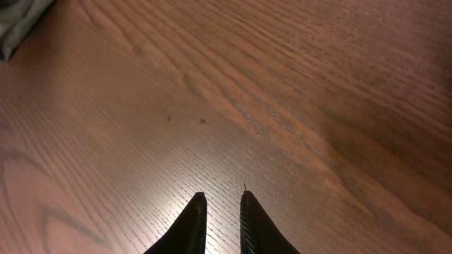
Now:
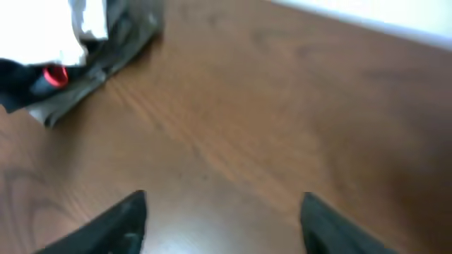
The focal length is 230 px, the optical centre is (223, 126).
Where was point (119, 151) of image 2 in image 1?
[90, 86]
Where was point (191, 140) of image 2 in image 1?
[182, 68]
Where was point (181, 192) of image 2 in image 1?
[172, 140]
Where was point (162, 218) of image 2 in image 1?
[148, 173]
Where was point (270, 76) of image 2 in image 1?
out of view
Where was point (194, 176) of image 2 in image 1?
[188, 119]
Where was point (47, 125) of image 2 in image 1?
[2, 58]
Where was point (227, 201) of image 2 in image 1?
[234, 153]
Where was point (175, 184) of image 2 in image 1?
[163, 129]
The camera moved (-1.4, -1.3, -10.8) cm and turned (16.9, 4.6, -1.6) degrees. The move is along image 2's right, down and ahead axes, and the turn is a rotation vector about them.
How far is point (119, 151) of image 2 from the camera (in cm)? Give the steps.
Same point in image 1: (90, 86)
Lens distortion: small
With the camera's turn undone = (90, 86) rotated by (-16.9, -4.6, 1.6) degrees = (66, 150)
Disparity in x = 66 − 119 = -53 px
Pixels from centre = 66 − 223 = -157 px
Depth = (focal length × move right − pixels from centre × move ahead) / disparity = (230 × (-1.4) − (-157) × (-10.8)) / (-53) = (-322 − 1695.6) / (-53) = -2017.6 / (-53) = 38.1 cm
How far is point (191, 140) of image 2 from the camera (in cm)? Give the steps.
Same point in image 1: (182, 68)
Lens distortion: small
With the camera's turn undone = (182, 68) rotated by (-16.9, -4.6, 1.6) degrees = (165, 135)
Disparity in x = 165 − 191 = -26 px
Pixels from centre = 165 − 223 = -58 px
Depth = (focal length × move right − pixels from centre × move ahead) / disparity = (230 × (-1.4) − (-58) × (-10.8)) / (-26) = (-322 − 626.4) / (-26) = -948.4 / (-26) = 36.5 cm
